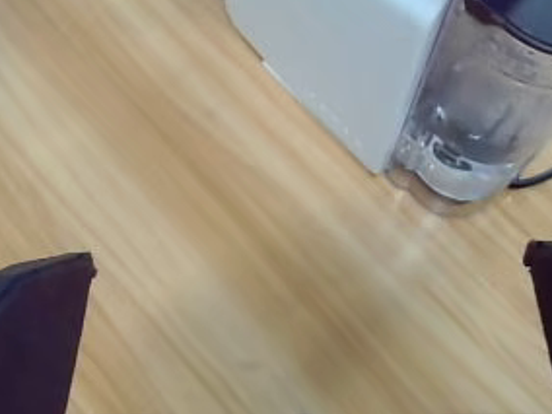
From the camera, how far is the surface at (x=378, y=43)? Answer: Depth: 320 millimeters.
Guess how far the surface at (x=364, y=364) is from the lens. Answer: About 351 millimeters.
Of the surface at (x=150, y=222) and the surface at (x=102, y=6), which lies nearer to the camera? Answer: The nearer one is the surface at (x=150, y=222).
